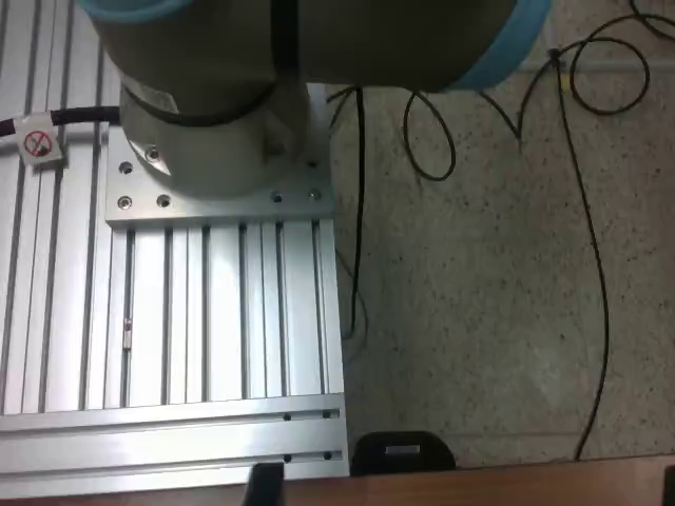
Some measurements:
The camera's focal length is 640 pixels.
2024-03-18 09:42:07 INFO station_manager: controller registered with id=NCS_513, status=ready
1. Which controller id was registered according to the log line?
The registered controller id is NCS_513.
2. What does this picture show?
It looks down on the base of a grey robot arm with light blue caps, bolted to a grooved metal table, with black cables lying on a speckled floor beside it.
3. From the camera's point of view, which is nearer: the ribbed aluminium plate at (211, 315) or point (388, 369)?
ribbed aluminium plate at (211, 315)
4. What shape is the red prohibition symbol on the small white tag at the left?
The red symbol is a circle with a diagonal line through it.
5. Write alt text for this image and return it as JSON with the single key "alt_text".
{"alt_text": "Top-down view of a robot arm base bolted to a slotted metal table, next to a speckled floor with loose black cables."}
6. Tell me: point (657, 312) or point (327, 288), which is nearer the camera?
point (327, 288)
